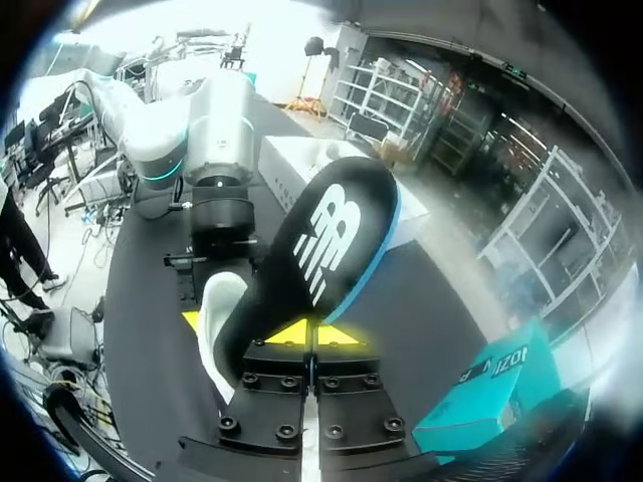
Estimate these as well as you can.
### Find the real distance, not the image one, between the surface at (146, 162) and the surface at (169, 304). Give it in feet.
0.7

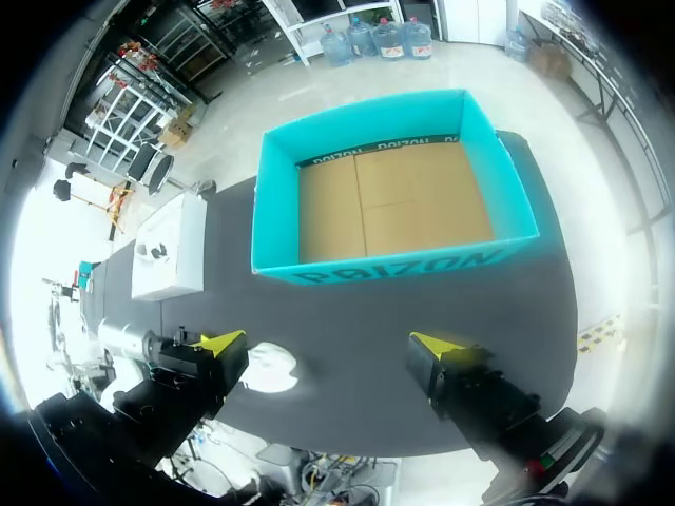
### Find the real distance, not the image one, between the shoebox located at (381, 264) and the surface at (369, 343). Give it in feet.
0.6

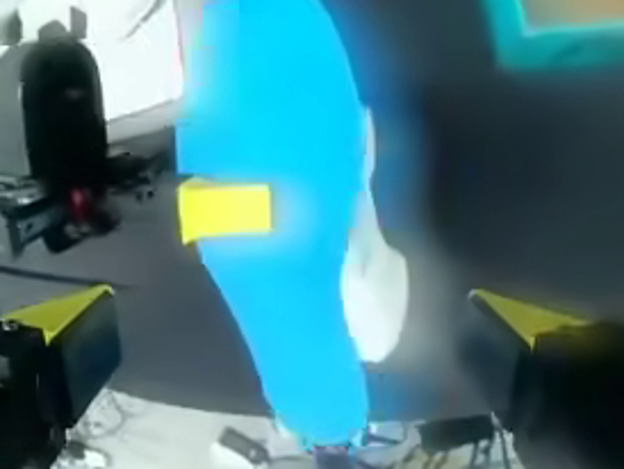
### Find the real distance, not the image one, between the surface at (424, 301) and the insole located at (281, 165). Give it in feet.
1.2

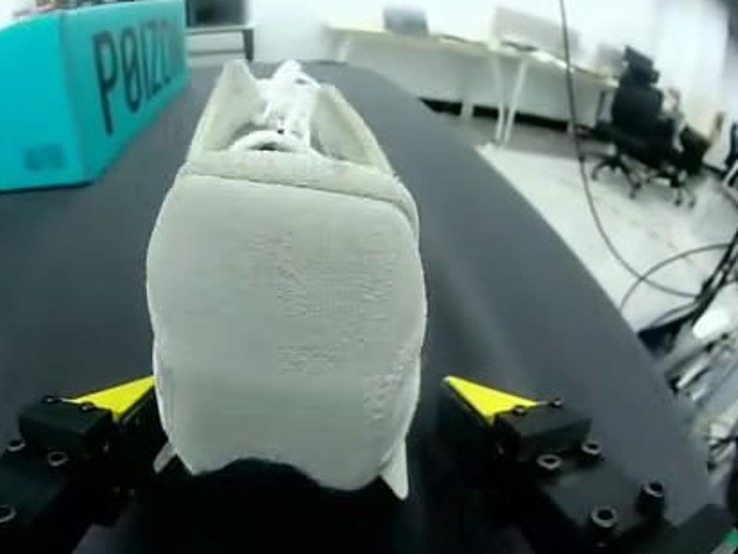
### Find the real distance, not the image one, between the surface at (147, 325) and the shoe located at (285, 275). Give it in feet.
0.5

